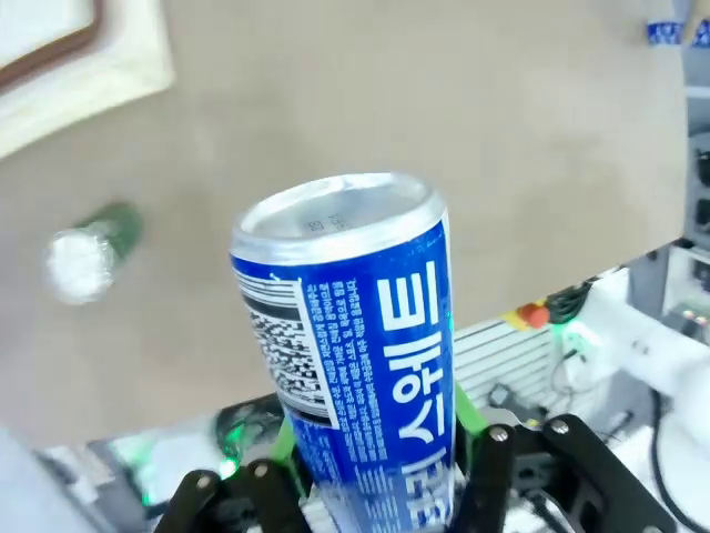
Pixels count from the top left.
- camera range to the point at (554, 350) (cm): 75.0
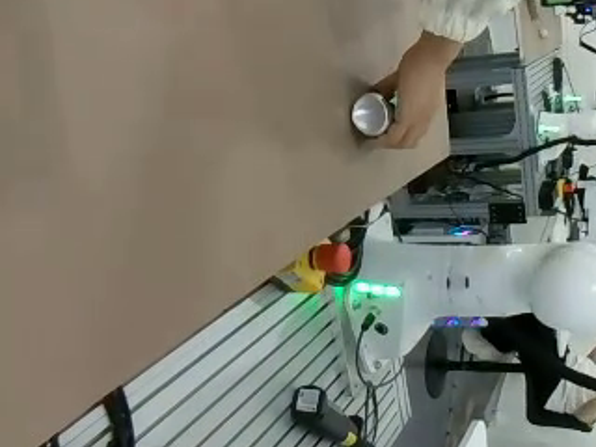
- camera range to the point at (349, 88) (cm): 79.3
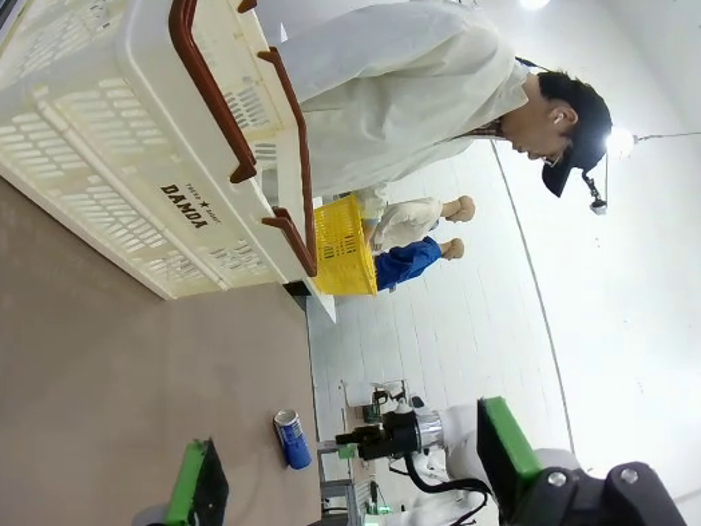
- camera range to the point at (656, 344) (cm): 402.2
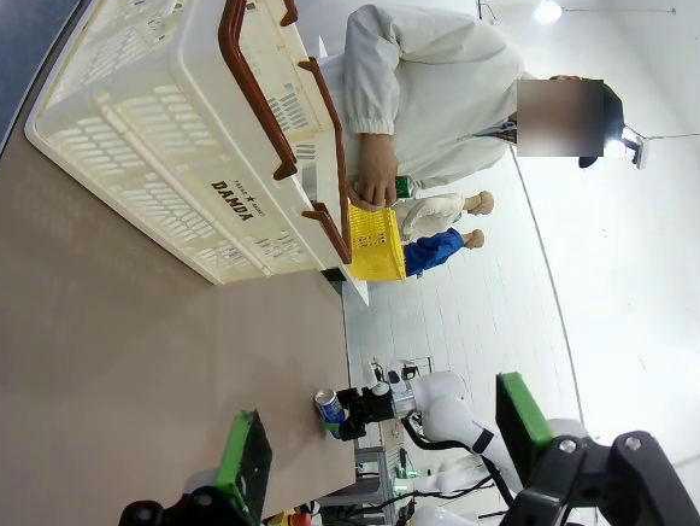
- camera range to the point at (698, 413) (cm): 324.1
